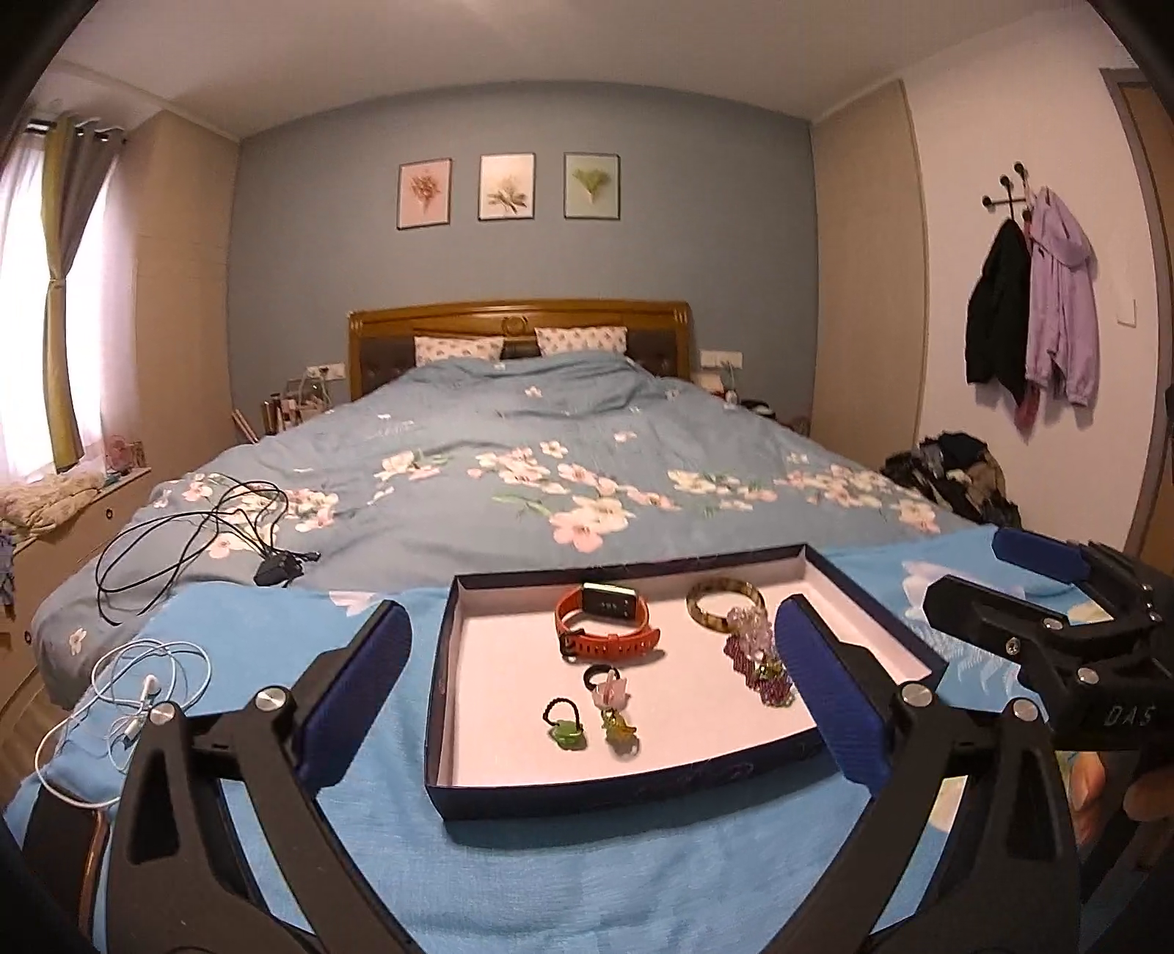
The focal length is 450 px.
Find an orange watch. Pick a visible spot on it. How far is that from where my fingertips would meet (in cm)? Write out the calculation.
Where the fingertips would meet: pixel (591, 591), depth ≈ 13.1 cm
Orange watch: pixel (601, 601), depth ≈ 31.7 cm
Forward = object depth − fingertip depth = 31.7 − 13.1 = 18.6 cm
Right of the fingertips ≈ 0.7 cm
Down from the fingertips ≈ 5.7 cm
Straight-line distance = √(forward² + right² + down²) = √(18.6² + 0.7² + 5.7²) = 19.5 cm
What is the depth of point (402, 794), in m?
0.164
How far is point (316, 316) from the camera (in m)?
2.066
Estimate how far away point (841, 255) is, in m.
2.025
